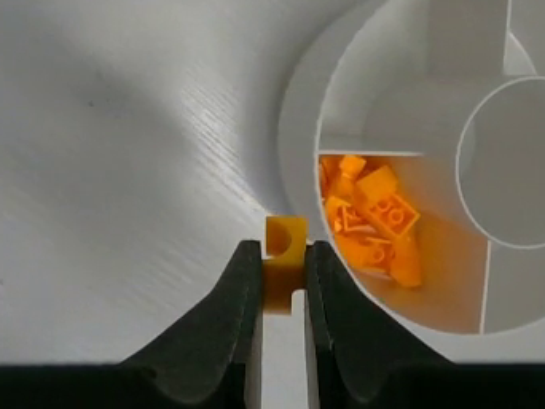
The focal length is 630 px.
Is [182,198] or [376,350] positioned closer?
[376,350]

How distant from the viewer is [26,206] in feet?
0.977

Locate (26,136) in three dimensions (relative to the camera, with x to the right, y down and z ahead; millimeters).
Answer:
(-114, -32, 292)

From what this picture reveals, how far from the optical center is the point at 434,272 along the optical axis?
27.8 cm

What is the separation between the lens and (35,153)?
0.964ft

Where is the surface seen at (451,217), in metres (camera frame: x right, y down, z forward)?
(0.069, 0.005, 0.241)

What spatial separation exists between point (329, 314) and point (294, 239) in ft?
0.154

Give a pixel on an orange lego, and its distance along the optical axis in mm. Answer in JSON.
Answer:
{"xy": [284, 242], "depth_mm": 148}

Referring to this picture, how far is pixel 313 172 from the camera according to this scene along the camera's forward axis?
228mm

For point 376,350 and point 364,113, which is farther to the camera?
point 364,113

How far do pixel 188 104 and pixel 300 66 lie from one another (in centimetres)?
5.8

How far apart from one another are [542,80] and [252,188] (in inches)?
5.89

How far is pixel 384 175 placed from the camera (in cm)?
26.7

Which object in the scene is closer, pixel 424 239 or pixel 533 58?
pixel 424 239

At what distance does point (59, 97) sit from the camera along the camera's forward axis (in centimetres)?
29.1

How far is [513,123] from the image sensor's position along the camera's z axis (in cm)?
26.7

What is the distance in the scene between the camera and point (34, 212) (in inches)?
11.77

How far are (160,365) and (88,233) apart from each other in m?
0.238
